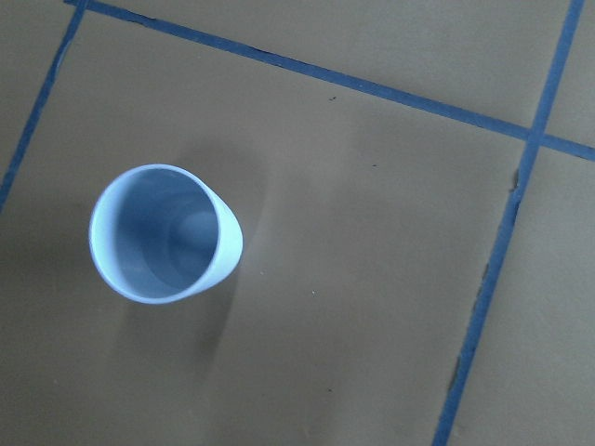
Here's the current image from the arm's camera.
### How much distance separates the camera from point (116, 241)?
A: 7 inches
B: 16 inches
C: 11 inches
D: 24 inches
C

### How much distance separates the camera from point (497, 162)?
A: 86 inches
B: 46 inches
C: 25 inches
D: 13 inches
D

### How much distance separates the camera from point (25, 120)?
A: 26 inches
B: 9 inches
C: 15 inches
D: 5 inches
C

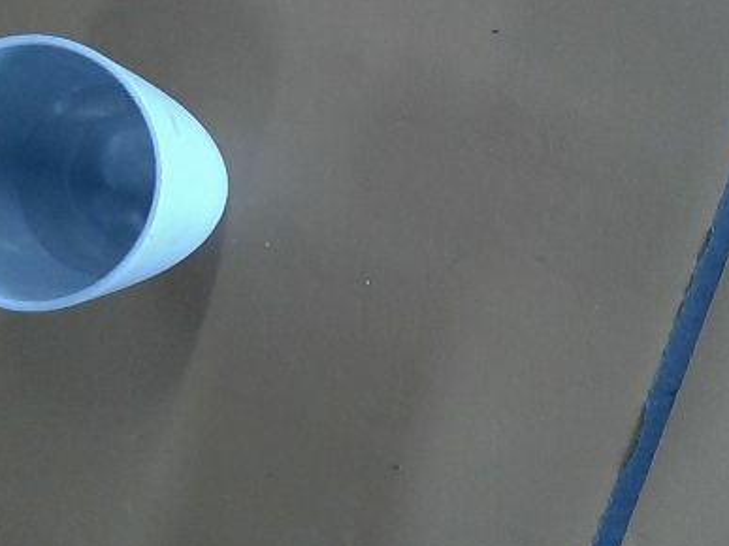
### How much distance separates the camera from point (89, 437)?
A: 29 inches
B: 4 inches
C: 7 inches
D: 14 inches
D

### How much distance separates the camera from point (375, 36)?
A: 33 inches
B: 21 inches
C: 51 inches
D: 13 inches
D

### How much distance separates the camera from point (579, 275)?
A: 13 inches
B: 8 inches
A

